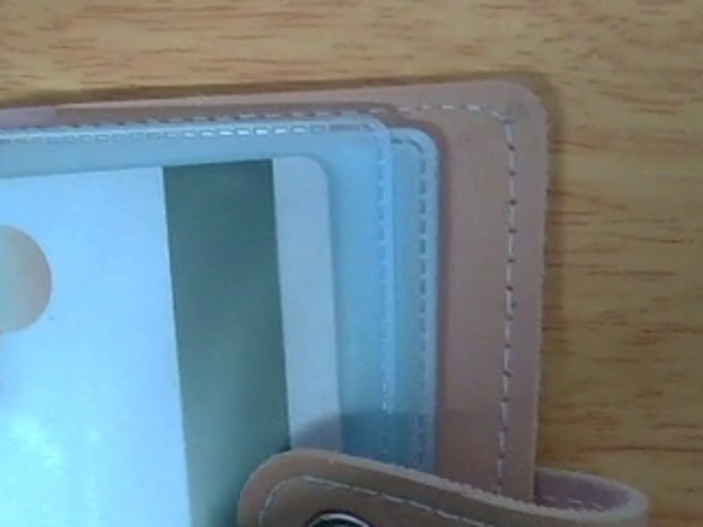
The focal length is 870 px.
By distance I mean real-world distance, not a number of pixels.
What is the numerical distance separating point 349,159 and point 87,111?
0.038 metres

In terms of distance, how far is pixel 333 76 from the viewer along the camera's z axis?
0.326ft

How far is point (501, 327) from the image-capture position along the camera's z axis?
94mm

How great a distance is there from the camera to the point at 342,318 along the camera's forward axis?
0.309 ft

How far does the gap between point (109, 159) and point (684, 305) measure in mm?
64

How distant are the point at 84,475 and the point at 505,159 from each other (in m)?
0.062

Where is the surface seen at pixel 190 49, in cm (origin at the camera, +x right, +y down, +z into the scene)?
(-1.9, -2.5, 10.4)

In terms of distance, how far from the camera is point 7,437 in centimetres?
10.6

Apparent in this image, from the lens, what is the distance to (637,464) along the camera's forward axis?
9.3 centimetres

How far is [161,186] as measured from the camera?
0.097m

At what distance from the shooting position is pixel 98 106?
109 millimetres

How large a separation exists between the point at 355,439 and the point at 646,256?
0.036 meters

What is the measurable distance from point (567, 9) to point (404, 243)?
28 millimetres

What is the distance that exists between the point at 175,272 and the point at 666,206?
0.052 m

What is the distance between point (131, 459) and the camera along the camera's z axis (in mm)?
101

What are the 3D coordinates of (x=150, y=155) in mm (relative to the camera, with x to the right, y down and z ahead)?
(-23, -12, 98)

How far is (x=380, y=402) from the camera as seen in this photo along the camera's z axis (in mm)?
94

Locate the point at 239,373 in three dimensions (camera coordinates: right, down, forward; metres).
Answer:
(-0.013, 0.012, 0.097)
